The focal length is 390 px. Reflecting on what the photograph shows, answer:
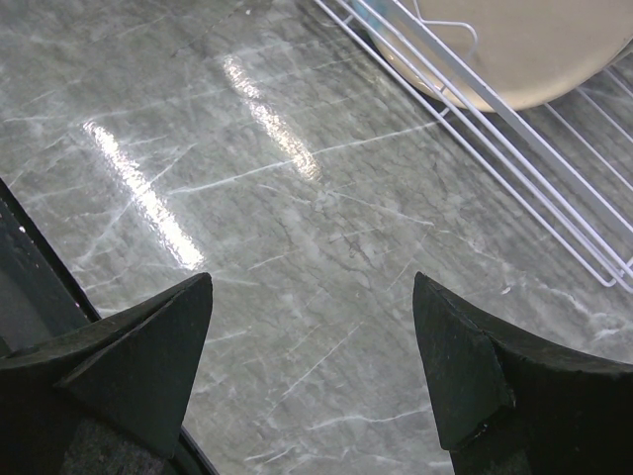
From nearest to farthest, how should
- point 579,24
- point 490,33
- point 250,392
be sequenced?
point 579,24
point 490,33
point 250,392

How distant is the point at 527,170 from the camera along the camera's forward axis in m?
0.335

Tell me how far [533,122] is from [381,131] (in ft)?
0.443

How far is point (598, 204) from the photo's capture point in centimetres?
33.3

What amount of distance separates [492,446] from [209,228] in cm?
28.5

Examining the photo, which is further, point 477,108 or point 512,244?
point 512,244

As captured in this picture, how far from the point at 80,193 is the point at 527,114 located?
15.43 inches

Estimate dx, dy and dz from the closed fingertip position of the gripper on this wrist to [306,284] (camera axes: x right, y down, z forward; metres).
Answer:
(-0.009, 0.022, 0.175)

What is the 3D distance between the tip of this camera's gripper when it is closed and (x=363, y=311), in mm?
184

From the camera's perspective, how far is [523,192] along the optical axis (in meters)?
0.334

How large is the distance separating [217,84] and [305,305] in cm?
20.4

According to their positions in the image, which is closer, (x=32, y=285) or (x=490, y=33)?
(x=490, y=33)

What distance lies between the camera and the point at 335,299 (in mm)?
324

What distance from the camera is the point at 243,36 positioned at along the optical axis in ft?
1.114

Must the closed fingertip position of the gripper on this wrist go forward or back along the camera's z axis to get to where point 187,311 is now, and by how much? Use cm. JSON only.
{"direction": "back", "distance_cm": 2.6}

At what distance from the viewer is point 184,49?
338 mm

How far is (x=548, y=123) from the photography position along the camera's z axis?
1.113 ft

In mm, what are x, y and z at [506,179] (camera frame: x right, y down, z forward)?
(158, -48, 334)

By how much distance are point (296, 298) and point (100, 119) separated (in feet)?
0.747

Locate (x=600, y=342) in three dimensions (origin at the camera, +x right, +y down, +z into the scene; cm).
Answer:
(23.4, 9.1, 32.6)

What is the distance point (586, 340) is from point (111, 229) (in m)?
0.411

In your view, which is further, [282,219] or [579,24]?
[282,219]

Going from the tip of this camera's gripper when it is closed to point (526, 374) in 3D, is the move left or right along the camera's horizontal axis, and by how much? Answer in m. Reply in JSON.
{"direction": "right", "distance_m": 0.039}

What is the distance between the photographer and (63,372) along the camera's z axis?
0.066 m

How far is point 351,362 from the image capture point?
0.320 meters

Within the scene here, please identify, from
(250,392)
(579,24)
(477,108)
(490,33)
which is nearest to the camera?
(579,24)

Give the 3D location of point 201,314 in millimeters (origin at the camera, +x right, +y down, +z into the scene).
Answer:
(-43, 28, 137)
